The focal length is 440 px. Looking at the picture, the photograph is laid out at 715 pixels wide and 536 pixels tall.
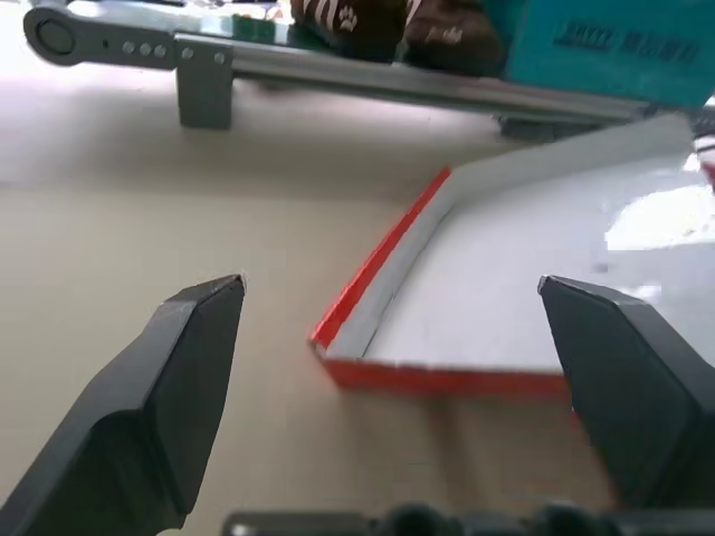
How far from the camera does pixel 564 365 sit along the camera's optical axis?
0.095m

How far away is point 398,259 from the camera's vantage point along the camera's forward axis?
23.1cm

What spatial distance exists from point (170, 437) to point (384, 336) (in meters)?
0.136

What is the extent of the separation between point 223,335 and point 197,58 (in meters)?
0.296

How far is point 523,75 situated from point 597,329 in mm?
350

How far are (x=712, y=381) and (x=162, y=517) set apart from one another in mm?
86

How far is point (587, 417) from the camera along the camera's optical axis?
0.084m

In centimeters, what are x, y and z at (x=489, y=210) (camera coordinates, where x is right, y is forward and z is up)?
(7.9, 26.4, 3.6)

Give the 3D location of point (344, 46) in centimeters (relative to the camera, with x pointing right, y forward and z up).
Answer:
(-1.1, 33.7, 17.4)

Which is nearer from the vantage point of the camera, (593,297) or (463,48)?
(593,297)

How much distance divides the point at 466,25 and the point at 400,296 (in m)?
0.247

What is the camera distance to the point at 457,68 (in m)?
0.353

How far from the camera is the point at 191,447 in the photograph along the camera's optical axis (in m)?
0.072

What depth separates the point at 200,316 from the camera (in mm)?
79

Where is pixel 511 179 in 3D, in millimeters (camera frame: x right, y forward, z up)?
(98, 281, 59)

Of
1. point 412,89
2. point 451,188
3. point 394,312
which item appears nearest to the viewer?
point 394,312

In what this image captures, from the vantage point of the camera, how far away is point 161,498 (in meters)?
0.067

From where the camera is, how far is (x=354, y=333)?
18.9cm

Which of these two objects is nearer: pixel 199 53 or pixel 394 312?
pixel 394 312

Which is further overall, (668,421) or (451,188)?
(451,188)

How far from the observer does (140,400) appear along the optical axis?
61mm

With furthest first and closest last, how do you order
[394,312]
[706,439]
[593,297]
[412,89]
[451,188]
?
[412,89], [451,188], [394,312], [593,297], [706,439]

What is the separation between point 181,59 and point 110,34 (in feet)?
0.157
